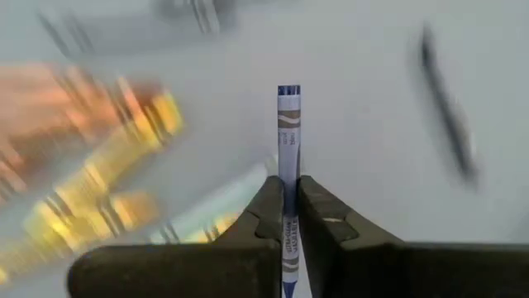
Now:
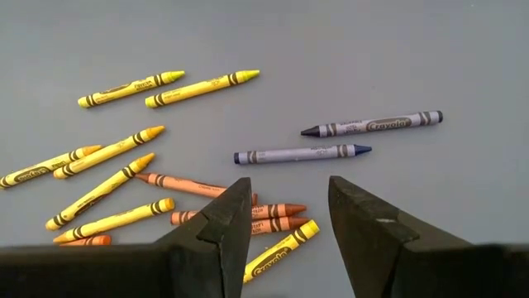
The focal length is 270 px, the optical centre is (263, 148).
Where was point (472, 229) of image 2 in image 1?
[348, 97]
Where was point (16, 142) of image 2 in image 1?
out of view
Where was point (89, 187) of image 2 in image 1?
out of view
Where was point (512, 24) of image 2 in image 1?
out of view
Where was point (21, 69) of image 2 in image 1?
out of view
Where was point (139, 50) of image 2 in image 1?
out of view
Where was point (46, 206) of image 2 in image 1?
out of view
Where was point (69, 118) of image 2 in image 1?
out of view
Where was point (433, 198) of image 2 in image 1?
[312, 68]
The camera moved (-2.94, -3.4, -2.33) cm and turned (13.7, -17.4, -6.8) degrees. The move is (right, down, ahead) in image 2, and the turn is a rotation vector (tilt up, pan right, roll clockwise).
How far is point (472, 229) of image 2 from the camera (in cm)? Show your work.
Match in image 1: (348, 97)
Lens distortion: small
Corrected for the turn = (348, 97) rotated by (-13.7, 17.4, 6.8) degrees = (452, 177)
Disparity in y = 177 - 229 = -52 px
Pixels from centre = 177 - 148 = 29 px
Depth = (focal length * move down - pixels from centre * move ahead) / disparity = (270 * (-3.4) - 29 * (-2.33)) / (-52) = (-918 - (-67.57)) / (-52) = -850.43 / (-52) = 16.4 cm
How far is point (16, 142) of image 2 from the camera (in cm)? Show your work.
Match in image 1: out of view, so can't triangulate
Depth ~ 22.8 cm
